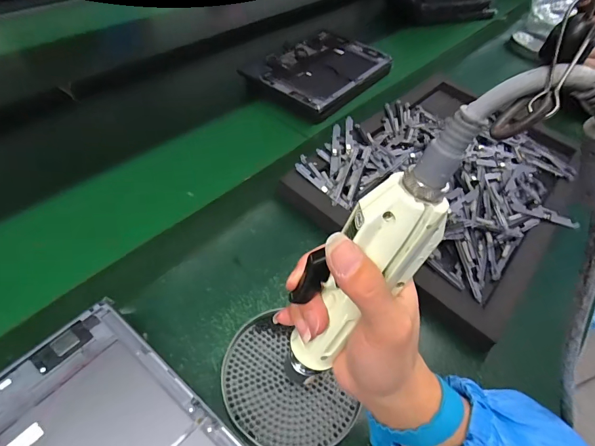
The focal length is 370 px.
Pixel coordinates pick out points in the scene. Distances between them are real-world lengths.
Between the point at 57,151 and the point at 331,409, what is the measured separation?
561mm

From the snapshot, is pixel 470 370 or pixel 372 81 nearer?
pixel 470 370

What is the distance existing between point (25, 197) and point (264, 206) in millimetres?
413

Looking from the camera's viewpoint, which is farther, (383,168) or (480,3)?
(480,3)

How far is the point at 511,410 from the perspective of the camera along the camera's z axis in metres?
0.235

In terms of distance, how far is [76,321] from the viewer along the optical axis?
11.36 inches

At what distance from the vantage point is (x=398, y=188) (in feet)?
0.550

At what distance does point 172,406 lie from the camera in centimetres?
26.5

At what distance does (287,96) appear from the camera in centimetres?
55.6

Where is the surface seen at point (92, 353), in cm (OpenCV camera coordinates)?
(-15.8, 10.0, 27.8)

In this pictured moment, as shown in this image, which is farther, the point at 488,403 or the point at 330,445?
the point at 330,445

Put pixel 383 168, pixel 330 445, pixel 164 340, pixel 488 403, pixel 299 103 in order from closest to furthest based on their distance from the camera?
pixel 488 403, pixel 330 445, pixel 164 340, pixel 383 168, pixel 299 103

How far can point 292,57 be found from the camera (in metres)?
0.641

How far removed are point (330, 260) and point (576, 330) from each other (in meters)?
0.146

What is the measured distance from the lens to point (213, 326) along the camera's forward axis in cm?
33.3

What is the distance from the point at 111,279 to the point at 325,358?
222mm

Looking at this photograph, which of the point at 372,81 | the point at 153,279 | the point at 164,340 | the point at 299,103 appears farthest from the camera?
the point at 372,81

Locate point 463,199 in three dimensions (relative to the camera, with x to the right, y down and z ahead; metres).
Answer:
(0.187, -0.027, 0.420)

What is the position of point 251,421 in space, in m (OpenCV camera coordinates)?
(-0.035, 0.152, 0.281)

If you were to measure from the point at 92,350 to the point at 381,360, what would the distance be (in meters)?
0.222

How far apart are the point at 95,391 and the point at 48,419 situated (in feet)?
0.105

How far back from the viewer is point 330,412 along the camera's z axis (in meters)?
0.295

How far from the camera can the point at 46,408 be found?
252mm
